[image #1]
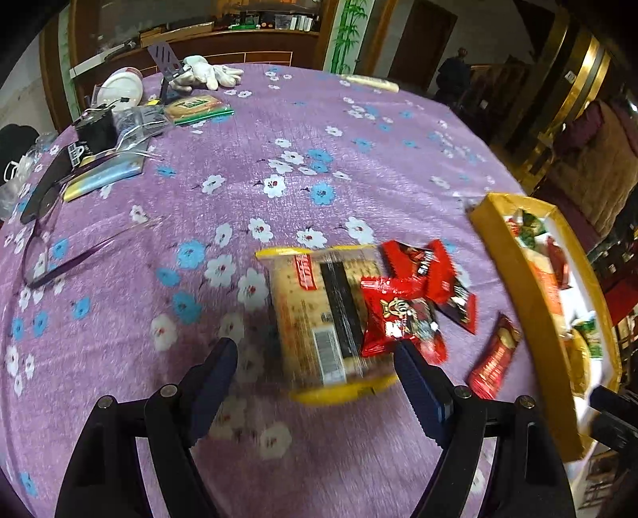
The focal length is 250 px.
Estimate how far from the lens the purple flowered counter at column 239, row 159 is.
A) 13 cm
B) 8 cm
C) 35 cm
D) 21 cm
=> D)
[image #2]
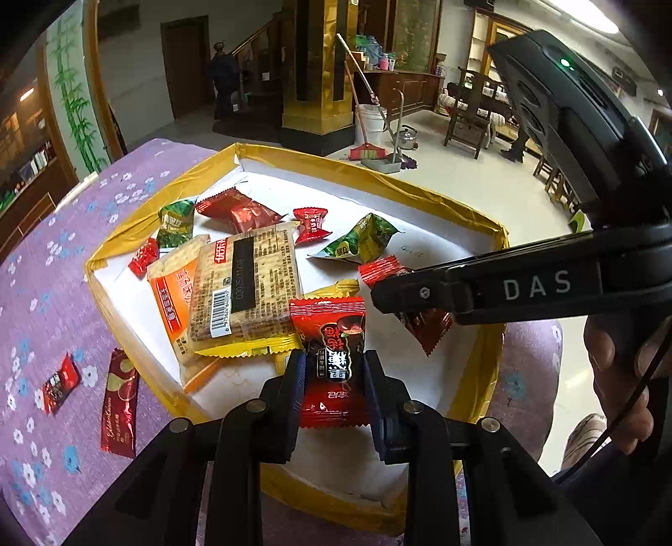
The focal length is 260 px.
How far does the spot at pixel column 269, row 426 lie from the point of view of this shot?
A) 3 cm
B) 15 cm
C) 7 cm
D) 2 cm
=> C)
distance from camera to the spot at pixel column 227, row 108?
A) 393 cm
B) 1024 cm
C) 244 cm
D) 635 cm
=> C)
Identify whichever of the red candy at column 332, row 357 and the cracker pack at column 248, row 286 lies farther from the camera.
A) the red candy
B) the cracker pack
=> B)
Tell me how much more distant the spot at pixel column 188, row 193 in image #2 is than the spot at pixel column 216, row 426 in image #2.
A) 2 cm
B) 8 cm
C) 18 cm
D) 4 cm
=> C)
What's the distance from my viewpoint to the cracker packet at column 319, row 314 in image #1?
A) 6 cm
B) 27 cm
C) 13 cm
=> C)
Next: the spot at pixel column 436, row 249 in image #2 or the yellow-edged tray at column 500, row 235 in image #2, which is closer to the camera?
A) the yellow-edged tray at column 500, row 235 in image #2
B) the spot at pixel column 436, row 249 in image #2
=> A)
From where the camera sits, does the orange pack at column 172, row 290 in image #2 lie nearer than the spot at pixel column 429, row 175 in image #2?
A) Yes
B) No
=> A)
